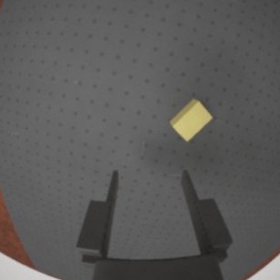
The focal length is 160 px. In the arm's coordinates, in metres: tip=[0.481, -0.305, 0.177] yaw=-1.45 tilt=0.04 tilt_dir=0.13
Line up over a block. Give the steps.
Block: at (191, 120)
Where the gripper would land: (147, 144)
Gap right in the picture ≈ 0.052 m
Gap up in the picture ≈ 0.042 m
Picture right, in the arm's axes = (cos(yaw), sin(yaw)) = (cos(-1.45), sin(-1.45)) = (0.121, -0.993)
Picture up, in the arm's axes = (-sin(yaw), cos(yaw)) = (0.993, 0.121)
Move = gap right * picture right + gap up * picture up = 0.052 * (0.121, -0.993) + 0.042 * (0.993, 0.121) = (0.048, -0.047) m
Target = tip + move = (0.481, -0.305) + (0.048, -0.047) = (0.529, -0.352) m
Length of the move = sqrt(0.048^2 + (-0.047)^2) = 0.067 m
Lined up already (within 0.02 m)? 0.067 >= 0.02, so no
